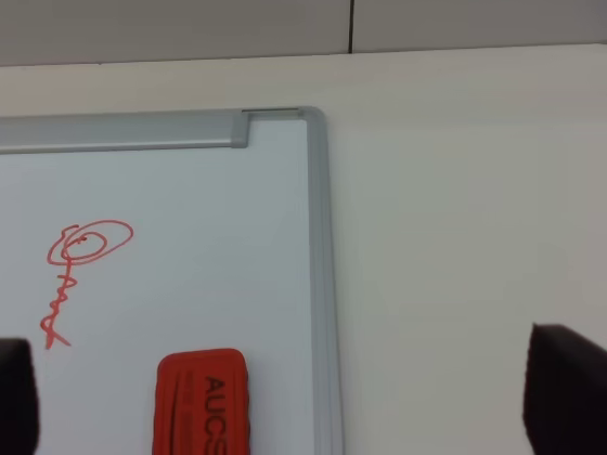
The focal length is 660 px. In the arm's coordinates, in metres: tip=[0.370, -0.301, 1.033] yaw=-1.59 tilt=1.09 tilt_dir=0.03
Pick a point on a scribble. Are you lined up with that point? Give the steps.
Scribble: pixel (86, 260)
Where the gripper would land if lowered vertically: below the image
Offset right in the image: about -0.151 m
Offset up in the image: about 0.233 m
Image right, in the arm's axes = (cos(yaw), sin(yaw)) = (cos(-1.59), sin(-1.59)) = (-0.019, -1.000)
Image up, in the arm's axes = (-sin(yaw), cos(yaw)) = (1.000, -0.019)
Move = offset right * image right + offset up * image up = -0.151 * (-0.019, -1.000) + 0.233 * (1.000, -0.019) = (0.236, 0.147) m
Target = tip + move = (0.370, -0.301) + (0.236, 0.147) = (0.606, -0.154) m
Length of the move = sqrt(0.236^2 + 0.147^2) = 0.278 m
Lined up (within 0.02 m)? 0.278 >= 0.02, so no
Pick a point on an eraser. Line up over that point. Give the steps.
Eraser: pixel (203, 403)
Where the gripper would land if lowered vertically: below the image
Offset right in the image: about -0.052 m
Offset up in the image: about 0.104 m
Image right, in the arm's axes = (cos(yaw), sin(yaw)) = (cos(-1.59), sin(-1.59)) = (-0.019, -1.000)
Image up, in the arm's axes = (-sin(yaw), cos(yaw)) = (1.000, -0.019)
Move = offset right * image right + offset up * image up = -0.052 * (-0.019, -1.000) + 0.104 * (1.000, -0.019) = (0.105, 0.050) m
Target = tip + move = (0.370, -0.301) + (0.105, 0.050) = (0.475, -0.251) m
Length of the move = sqrt(0.105^2 + 0.050^2) = 0.116 m
Already lined up (within 0.02 m)? 0.116 >= 0.02, so no
